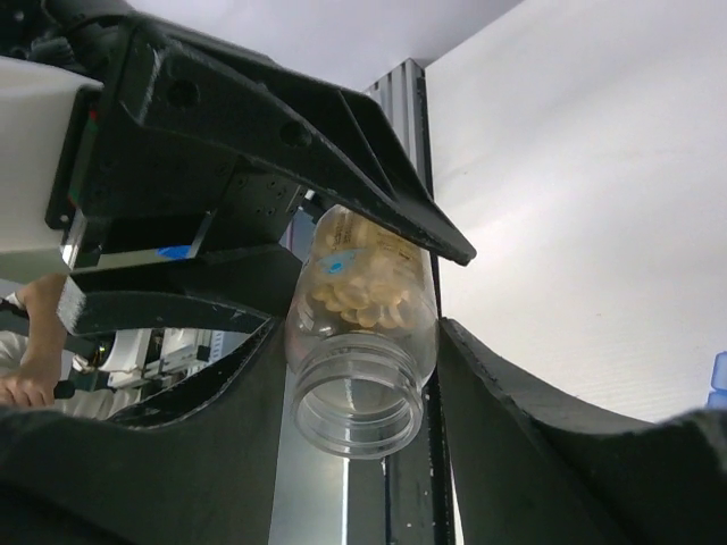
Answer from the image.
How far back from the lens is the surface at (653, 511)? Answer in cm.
4.0 cm
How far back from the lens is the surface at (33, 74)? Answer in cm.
12.2 cm
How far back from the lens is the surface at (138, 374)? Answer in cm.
102.7 cm
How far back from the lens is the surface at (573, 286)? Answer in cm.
42.3 cm
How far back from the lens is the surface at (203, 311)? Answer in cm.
17.1 cm
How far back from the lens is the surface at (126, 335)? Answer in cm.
105.0 cm
